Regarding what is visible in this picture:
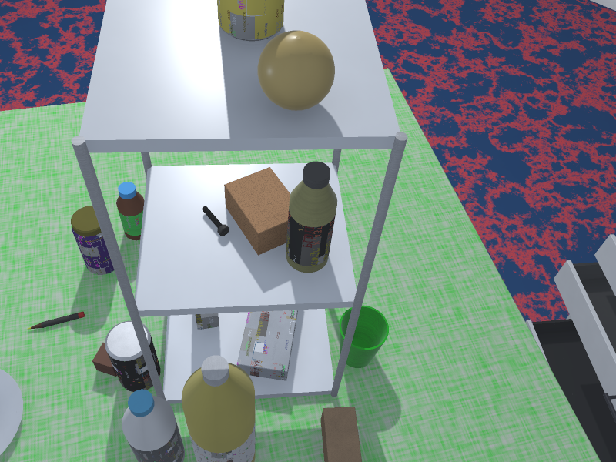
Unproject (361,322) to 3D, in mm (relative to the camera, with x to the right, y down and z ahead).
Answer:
(90, 153, 999)

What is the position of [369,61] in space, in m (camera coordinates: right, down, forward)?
(0.060, -0.166, 0.583)

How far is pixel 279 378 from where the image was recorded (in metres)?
0.961

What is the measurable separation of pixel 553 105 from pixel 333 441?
2275mm

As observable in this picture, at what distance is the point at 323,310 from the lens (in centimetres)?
105.0

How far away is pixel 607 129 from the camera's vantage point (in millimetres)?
2603

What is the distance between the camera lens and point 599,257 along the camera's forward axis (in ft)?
5.163

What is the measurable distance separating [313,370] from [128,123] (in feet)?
1.950

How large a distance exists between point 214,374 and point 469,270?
2.126ft

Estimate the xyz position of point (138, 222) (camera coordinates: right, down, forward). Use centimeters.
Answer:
(-31.2, -1.5, 109.7)

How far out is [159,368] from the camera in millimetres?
964

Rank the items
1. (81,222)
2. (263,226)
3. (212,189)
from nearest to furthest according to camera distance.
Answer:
(263,226) → (212,189) → (81,222)

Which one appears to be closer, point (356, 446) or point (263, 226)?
point (263, 226)

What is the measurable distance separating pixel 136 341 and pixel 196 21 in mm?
482

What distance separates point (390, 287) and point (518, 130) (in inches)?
67.78

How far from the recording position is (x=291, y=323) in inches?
38.99

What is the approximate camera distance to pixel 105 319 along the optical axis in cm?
102.7

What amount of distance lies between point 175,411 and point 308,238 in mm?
418

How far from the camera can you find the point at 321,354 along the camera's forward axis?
3.275 feet

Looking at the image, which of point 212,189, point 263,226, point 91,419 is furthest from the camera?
point 91,419

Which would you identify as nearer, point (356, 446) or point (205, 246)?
point (205, 246)

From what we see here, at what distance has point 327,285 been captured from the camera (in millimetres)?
752
